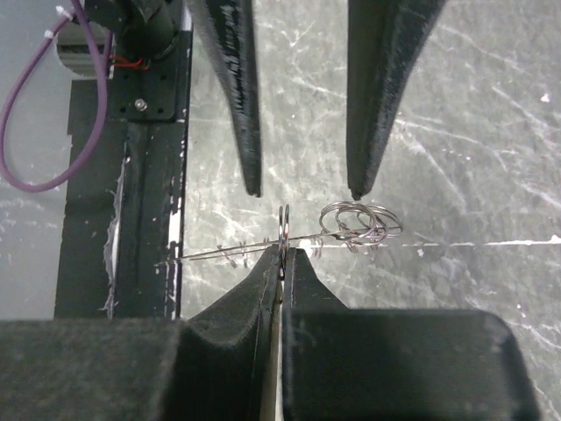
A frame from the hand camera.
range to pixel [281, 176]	42.2 cm
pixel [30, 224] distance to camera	40.1 cm
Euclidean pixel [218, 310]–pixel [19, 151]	43.0 cm
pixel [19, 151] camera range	41.7 cm
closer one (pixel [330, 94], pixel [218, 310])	pixel [218, 310]
